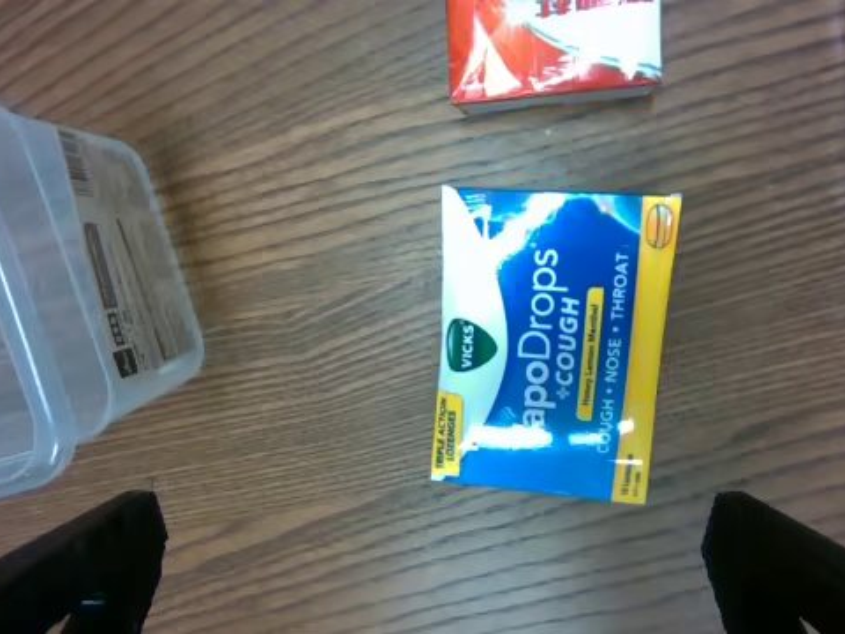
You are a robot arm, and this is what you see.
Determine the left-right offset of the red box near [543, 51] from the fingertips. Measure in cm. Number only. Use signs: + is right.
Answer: 3.8
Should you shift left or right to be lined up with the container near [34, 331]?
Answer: left
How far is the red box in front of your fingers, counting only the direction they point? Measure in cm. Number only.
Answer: 13.9
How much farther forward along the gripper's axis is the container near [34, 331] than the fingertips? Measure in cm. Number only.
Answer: 6.2
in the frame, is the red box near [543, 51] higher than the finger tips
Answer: yes
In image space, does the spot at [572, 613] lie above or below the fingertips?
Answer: below
